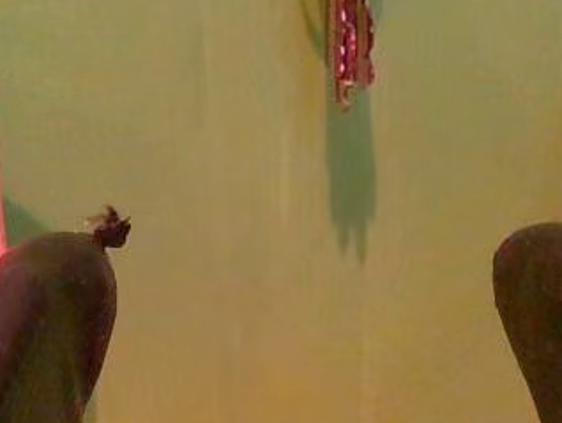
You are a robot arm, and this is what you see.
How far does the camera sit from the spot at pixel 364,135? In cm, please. 18.1cm
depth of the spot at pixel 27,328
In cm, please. 7.0cm
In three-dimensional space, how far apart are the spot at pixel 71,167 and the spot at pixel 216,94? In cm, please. 3.6cm
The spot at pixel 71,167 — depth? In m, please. 0.154m
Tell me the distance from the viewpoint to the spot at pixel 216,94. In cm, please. 16.0cm
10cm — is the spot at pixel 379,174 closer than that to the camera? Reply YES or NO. NO
